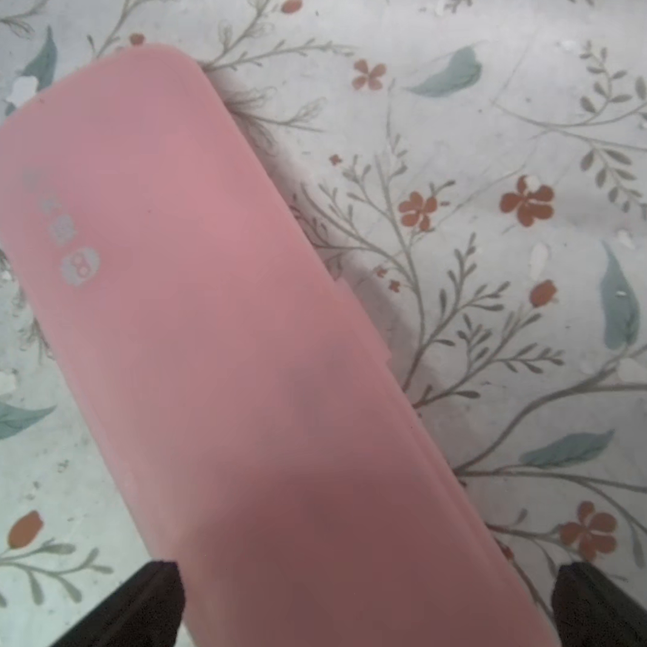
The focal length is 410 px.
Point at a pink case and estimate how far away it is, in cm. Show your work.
Location: (362, 614)
Edges: (130, 510), (387, 359)
Apparent size = √((387 − 130)² + (510 − 359)²) = 298 px
Actual size ≈ 8.7 cm
Depth = focal length × actual size ÷ apparent size = 410 × 8.7 ÷ 298 = 12.0 cm
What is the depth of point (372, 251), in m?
0.134
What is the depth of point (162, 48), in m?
0.146
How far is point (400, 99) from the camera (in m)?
0.143
